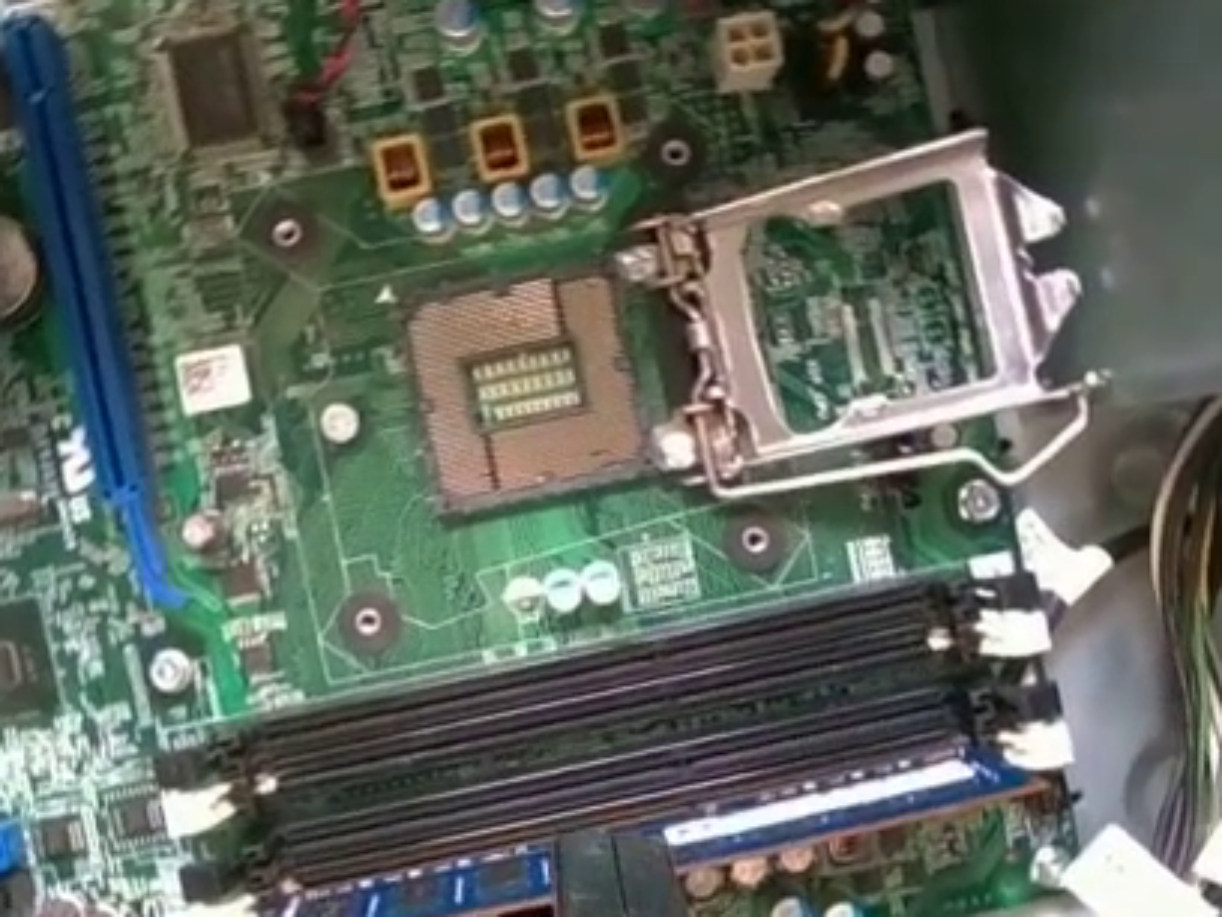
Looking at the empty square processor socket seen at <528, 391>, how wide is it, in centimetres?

4.0cm

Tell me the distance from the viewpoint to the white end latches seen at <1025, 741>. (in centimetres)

21.0cm

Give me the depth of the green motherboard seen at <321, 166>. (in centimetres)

22.5cm

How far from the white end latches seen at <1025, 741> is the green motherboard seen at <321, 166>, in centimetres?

16.7cm

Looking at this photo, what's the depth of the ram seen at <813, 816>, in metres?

0.198m

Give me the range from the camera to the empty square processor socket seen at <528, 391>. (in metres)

0.226m

